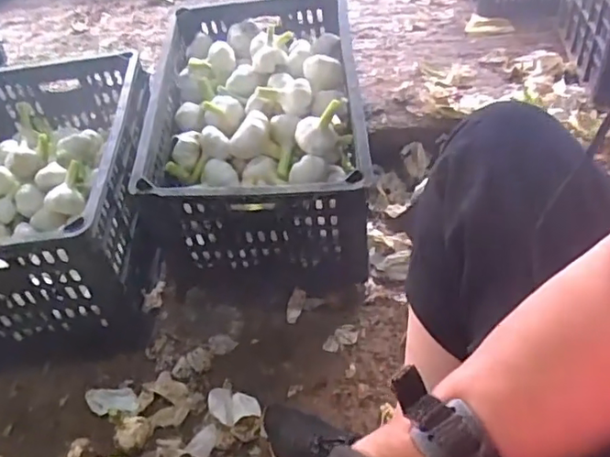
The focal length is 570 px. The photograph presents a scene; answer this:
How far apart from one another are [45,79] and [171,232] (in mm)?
392

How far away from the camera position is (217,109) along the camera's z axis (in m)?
0.816

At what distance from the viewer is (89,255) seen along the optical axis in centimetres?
67.2

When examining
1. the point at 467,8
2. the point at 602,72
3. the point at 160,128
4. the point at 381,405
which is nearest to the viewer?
the point at 381,405

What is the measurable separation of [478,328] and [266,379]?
0.352 m

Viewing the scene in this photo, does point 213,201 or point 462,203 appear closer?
point 462,203

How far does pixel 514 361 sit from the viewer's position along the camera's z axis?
0.326m

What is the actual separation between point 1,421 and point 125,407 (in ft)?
0.551

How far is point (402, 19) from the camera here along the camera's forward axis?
1424mm

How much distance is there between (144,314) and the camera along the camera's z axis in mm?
801

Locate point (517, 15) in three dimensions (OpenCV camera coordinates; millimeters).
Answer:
(523, -525, 1375)

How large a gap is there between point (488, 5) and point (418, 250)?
1053 mm

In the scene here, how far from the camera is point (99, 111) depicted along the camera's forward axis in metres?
1.001

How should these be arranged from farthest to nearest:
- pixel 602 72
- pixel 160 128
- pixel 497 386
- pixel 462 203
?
pixel 602 72
pixel 160 128
pixel 462 203
pixel 497 386

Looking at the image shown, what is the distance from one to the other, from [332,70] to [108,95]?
16.00 inches

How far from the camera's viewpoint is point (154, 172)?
0.766 meters

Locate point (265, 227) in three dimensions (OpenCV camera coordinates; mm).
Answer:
(-51, -2, 756)

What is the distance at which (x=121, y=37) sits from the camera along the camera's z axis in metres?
1.456

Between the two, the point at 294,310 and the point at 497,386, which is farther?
the point at 294,310

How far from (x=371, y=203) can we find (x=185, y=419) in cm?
47.4

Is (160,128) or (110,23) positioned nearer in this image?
(160,128)

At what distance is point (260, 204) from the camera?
710 mm

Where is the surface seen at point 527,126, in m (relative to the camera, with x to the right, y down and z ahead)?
(0.198, -0.091, 0.501)
